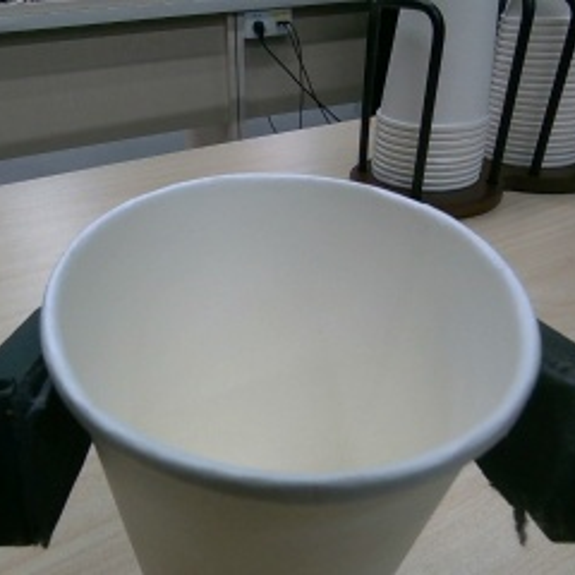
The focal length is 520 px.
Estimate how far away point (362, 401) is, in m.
0.099
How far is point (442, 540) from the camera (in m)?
0.152
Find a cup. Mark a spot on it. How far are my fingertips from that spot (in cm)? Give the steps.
Where the fingertips would meet: at (276, 322), depth: about 11.4 cm
Cup: at (291, 329), depth: about 10.2 cm
Forward = object depth - fingertip depth = 10.2 - 11.4 = -1.2 cm
Right of the fingertips: about 0.2 cm
Down from the fingertips: about 0.1 cm
Total distance = sqrt(forward^2 + right^2 + down^2) = sqrt((-1.2)^2 + 0.2^2 + 0.1^2) = 1.2 cm
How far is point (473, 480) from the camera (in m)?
0.169
